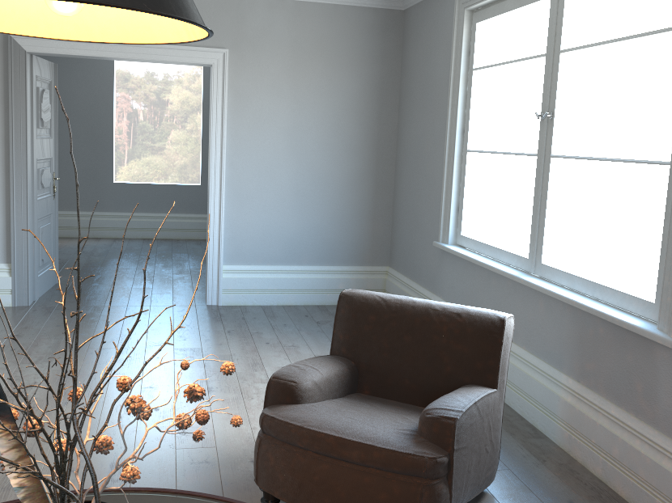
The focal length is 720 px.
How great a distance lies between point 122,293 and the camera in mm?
6572

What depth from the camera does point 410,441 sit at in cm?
254

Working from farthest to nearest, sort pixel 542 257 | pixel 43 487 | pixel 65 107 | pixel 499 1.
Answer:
pixel 65 107, pixel 499 1, pixel 542 257, pixel 43 487

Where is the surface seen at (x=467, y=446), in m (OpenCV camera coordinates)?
(0.48, 0.72, 2.65)

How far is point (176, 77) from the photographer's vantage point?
12.0 metres

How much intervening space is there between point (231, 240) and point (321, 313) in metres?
1.02

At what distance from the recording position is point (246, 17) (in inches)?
236

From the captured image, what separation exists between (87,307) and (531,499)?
416cm

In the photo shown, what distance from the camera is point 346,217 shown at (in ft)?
21.3

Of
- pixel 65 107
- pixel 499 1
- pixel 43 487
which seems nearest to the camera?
pixel 43 487

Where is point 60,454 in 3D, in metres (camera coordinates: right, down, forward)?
(-0.50, 0.37, 1.32)

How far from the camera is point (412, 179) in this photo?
6040 mm

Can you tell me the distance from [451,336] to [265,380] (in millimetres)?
1716

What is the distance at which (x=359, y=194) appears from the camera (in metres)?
6.47

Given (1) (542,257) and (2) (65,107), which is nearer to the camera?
(1) (542,257)

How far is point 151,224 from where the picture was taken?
10.00m

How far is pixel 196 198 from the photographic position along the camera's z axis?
1012 cm

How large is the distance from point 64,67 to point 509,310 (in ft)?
24.5

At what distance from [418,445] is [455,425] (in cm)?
15

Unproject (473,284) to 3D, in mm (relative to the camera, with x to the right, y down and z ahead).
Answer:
(920, 219, 4822)

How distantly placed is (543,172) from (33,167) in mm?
4189

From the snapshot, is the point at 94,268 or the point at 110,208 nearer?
the point at 94,268

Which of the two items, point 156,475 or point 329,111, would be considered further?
point 329,111
